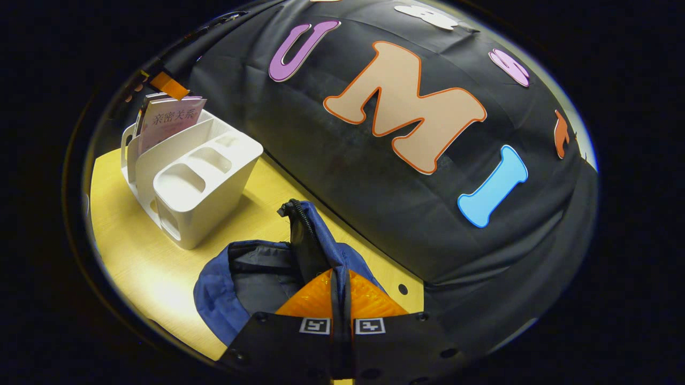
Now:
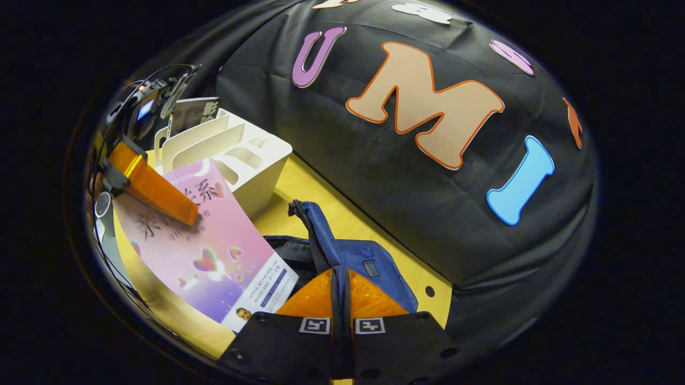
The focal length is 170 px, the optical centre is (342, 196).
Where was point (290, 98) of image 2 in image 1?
[263, 92]
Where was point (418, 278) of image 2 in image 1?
[390, 277]
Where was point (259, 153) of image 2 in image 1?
[227, 153]
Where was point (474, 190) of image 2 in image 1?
[445, 194]
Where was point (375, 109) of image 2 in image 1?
[354, 109]
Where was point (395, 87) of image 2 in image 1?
[378, 89]
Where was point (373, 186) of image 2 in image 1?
[344, 187]
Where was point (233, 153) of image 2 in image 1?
[199, 155]
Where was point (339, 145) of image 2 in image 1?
[311, 145]
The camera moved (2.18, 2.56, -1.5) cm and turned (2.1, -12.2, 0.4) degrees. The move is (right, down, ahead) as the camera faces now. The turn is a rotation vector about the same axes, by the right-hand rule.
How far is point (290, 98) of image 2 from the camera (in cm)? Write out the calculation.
Same point in image 1: (263, 92)
Lens distortion: too large to triangulate
Depth by eye ≈ 52.2 cm
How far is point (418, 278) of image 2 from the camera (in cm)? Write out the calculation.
Same point in image 1: (390, 277)
Lens distortion: too large to triangulate
Depth by eye ≈ 51.1 cm
